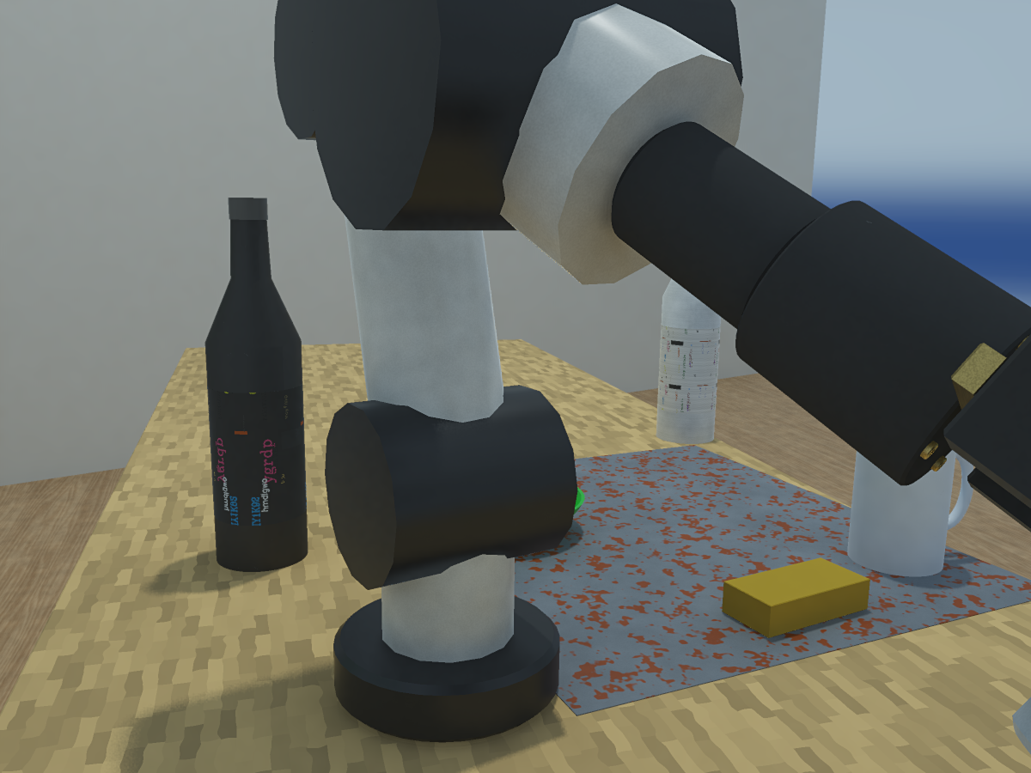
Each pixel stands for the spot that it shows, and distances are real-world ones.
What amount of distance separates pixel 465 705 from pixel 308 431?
29.55 inches

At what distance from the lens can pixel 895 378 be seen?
218mm

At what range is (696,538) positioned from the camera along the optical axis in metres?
0.823

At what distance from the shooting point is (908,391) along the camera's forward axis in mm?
217

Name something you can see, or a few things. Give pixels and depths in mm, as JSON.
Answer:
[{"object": "mug", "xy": [905, 518], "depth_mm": 735}, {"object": "block", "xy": [795, 596], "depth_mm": 642}]

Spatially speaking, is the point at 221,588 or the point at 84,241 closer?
the point at 221,588

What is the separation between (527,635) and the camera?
21.88 inches

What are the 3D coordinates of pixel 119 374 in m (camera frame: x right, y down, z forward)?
(-1.527, -0.045, 3.453)

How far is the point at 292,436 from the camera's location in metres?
0.732

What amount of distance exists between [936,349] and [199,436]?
1.077 meters

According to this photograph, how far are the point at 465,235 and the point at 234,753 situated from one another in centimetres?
31.6

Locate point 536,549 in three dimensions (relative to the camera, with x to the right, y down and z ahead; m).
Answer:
(0.013, 0.098, 0.541)

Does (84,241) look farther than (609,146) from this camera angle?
Yes

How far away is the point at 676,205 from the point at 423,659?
351 mm

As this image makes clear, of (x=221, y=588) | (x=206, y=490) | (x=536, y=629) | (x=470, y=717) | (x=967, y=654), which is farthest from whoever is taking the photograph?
(x=206, y=490)

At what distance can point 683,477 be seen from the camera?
3.310 ft

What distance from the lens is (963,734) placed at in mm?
519

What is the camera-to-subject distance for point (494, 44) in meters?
0.256
